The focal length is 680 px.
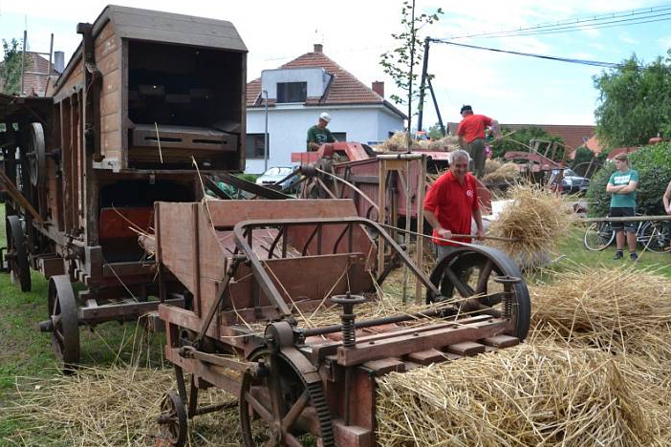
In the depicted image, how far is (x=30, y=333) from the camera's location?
684 centimetres

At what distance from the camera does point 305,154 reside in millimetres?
12933

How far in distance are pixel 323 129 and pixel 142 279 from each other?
24.1 feet

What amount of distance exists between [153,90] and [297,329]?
12.2ft

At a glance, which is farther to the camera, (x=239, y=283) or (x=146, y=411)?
(x=146, y=411)

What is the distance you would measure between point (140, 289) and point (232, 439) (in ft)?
7.07

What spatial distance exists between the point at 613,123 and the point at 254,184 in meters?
46.7

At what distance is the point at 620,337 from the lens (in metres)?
4.31

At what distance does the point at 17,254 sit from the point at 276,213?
5.60m

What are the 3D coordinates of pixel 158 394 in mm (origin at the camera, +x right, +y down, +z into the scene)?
(-1288, 1246, 4899)

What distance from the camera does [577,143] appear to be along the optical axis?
71973 millimetres

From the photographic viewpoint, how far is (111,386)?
5.05 m

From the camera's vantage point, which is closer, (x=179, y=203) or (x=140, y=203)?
(x=179, y=203)

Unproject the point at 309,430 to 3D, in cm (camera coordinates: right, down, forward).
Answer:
(-12, 93, 304)

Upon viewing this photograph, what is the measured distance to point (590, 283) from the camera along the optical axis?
4787 millimetres

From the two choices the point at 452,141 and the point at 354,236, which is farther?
the point at 452,141

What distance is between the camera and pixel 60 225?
23.0 ft

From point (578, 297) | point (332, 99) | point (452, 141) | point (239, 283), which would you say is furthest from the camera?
point (332, 99)

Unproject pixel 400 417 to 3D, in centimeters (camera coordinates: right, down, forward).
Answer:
(26, 76, 264)

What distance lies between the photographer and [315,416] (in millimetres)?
2916

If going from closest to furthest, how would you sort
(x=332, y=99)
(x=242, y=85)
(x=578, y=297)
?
1. (x=578, y=297)
2. (x=242, y=85)
3. (x=332, y=99)

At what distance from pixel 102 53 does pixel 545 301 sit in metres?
4.01

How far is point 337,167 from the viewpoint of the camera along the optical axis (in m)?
11.1
